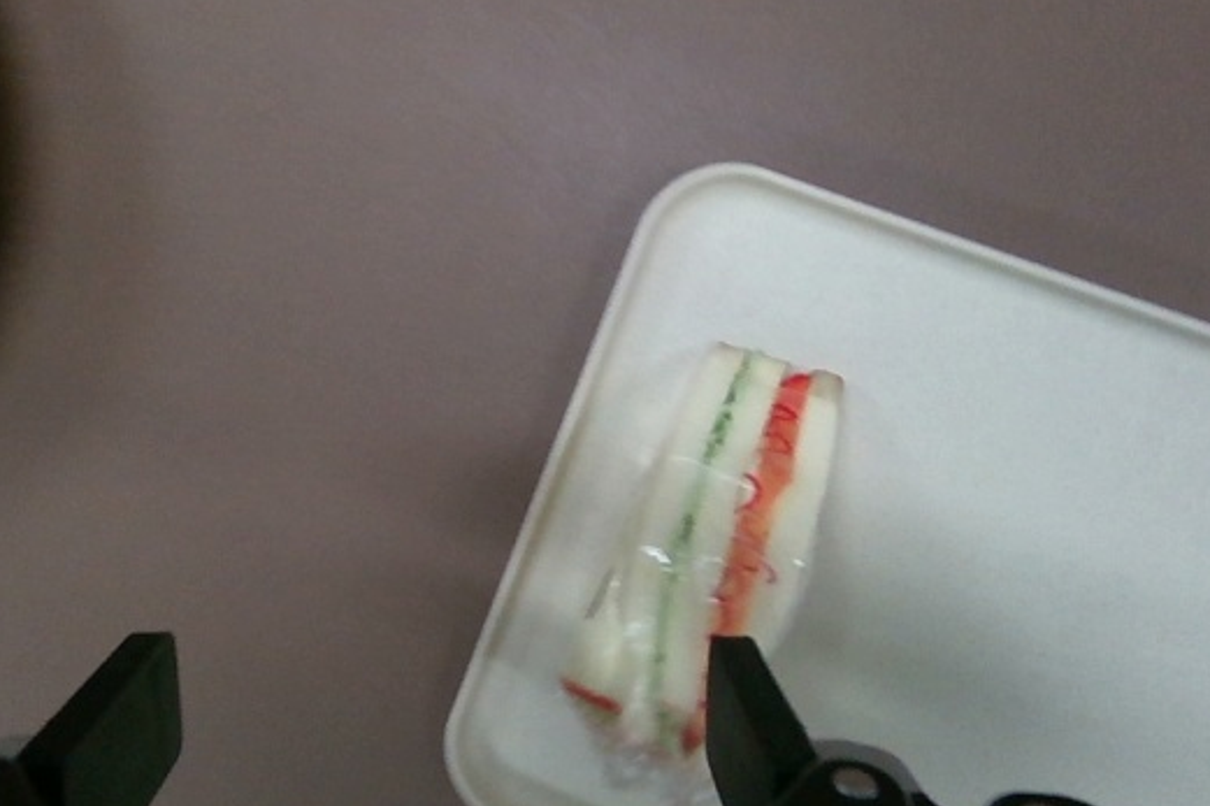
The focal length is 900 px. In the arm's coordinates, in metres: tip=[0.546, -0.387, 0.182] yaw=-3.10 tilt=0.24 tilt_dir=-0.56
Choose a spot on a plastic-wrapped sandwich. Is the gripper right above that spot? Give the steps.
Plastic-wrapped sandwich: at (714, 549)
Going straight down, the gripper lands at: (576, 483)
Error right in the image ≈ 0.049 m
Error up in the image ≈ -0.013 m
Image right, in the arm's axes = (cos(yaw), sin(yaw)) = (cos(-3.10), sin(-3.10)) = (-0.999, -0.042)
Image up, in the arm's axes = (-sin(yaw), cos(yaw)) = (0.042, -0.999)
Move = error right · image right + error up · image up = 0.049 · (-0.999, -0.042) + (-0.013) · (0.042, -0.999) = (-0.049, 0.011) m
Goal = tip + move = (0.546, -0.387) + (-0.049, 0.011) = (0.497, -0.376) m
Distance to move = √((-0.049)² + 0.011²) = 0.050 m
Lined up (within 0.02 m)? 0.050 ≥ 0.02, so no
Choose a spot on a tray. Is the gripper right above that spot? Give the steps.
Tray: at (1030, 607)
Going straight down, the gripper lands at: (576, 483)
Error right in the image ≈ 0.158 m
Error up in the image ≈ -0.041 m
Image right, in the arm's axes = (cos(yaw), sin(yaw)) = (cos(-3.10), sin(-3.10)) = (-0.999, -0.042)
Image up, in the arm's axes = (-sin(yaw), cos(yaw)) = (0.042, -0.999)
Move = error right · image right + error up · image up = 0.158 · (-0.999, -0.042) + (-0.041) · (0.042, -0.999) = (-0.160, 0.034) m
Goal = tip + move = (0.546, -0.387) + (-0.160, 0.034) = (0.386, -0.353) m
Distance to move = √((-0.160)² + 0.034²) = 0.164 m
Lined up (within 0.02 m)? 0.164 ≥ 0.02, so no
